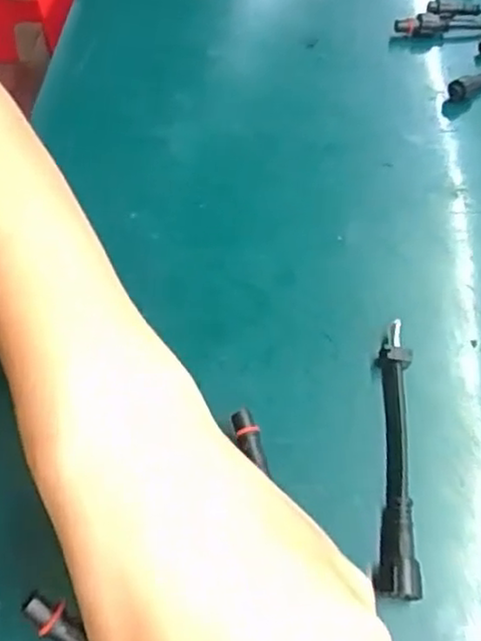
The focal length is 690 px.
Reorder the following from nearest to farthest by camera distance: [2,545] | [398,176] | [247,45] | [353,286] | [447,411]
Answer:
1. [2,545]
2. [447,411]
3. [353,286]
4. [398,176]
5. [247,45]

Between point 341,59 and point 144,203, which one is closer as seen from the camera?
point 144,203

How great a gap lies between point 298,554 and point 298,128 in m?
0.249

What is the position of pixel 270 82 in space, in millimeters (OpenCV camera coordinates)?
(17, -135, 381)

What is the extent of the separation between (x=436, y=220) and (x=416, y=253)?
0.081 feet

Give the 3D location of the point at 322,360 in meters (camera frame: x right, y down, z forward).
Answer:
(0.036, 0.017, 0.306)

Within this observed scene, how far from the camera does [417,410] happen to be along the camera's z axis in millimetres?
287

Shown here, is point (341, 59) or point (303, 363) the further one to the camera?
point (341, 59)

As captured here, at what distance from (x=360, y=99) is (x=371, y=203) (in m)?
0.073

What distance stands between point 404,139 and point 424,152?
1.3 centimetres

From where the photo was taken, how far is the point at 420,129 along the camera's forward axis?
0.375 metres

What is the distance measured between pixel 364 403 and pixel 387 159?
0.453ft

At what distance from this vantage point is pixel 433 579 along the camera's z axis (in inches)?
10.13

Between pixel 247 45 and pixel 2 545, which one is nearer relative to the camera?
pixel 2 545

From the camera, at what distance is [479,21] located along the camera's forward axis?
42.0cm

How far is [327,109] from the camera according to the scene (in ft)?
1.225

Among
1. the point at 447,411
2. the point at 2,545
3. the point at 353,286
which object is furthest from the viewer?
the point at 353,286

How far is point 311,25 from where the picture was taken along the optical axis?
0.408 m

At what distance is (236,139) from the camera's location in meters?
0.359

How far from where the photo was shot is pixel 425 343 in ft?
1.000

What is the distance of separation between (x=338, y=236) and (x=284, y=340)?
6.3 centimetres

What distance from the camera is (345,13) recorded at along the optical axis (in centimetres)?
42.3

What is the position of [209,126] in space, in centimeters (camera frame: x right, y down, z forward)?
(-1.7, -10.4, 36.2)
